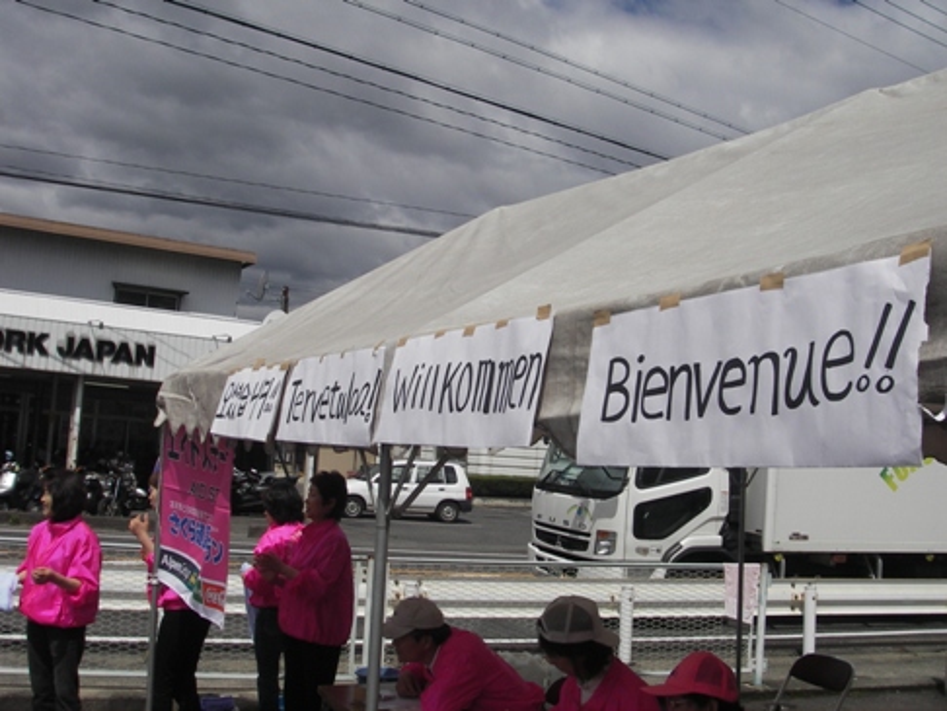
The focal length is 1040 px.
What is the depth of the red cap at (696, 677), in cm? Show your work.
Edge pixels: (642, 690), (738, 698)
Physical span ≈ 25.8 cm
Span in the image = √((738 − 642)² + (698 − 690)²) = 96 px
Depth = focal length × physical span / span in the image = 1040 × 25.8 / 96 = 279.5 cm
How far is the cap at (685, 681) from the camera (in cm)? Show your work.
Edge pixels: (642, 689), (738, 689)
Physical span ≈ 25.8 cm
Span in the image = 738 − 642 = 96 px
Depth = focal length × physical span / span in the image = 1040 × 25.8 / 96 = 279.5 cm
